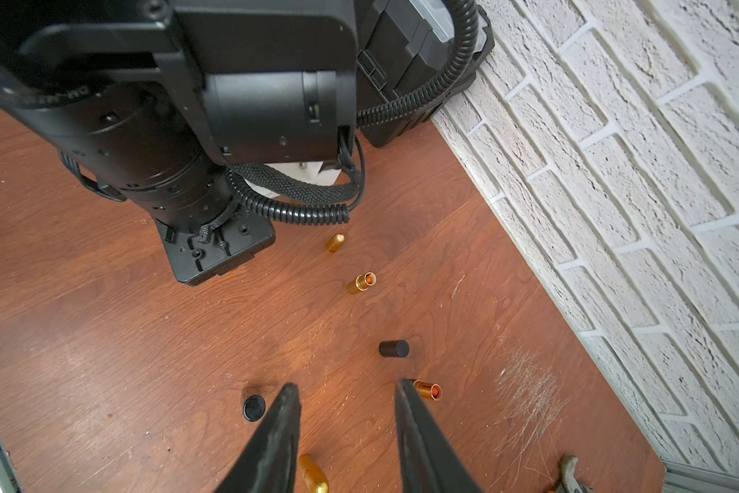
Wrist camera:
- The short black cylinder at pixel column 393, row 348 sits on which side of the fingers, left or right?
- Right.
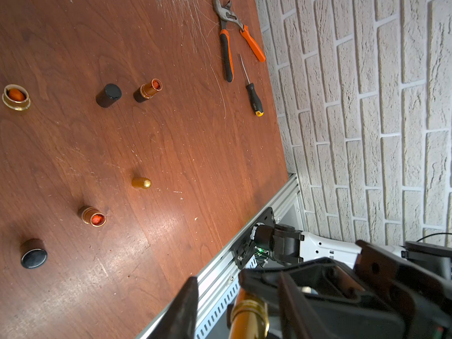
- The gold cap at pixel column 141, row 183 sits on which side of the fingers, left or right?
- Left.
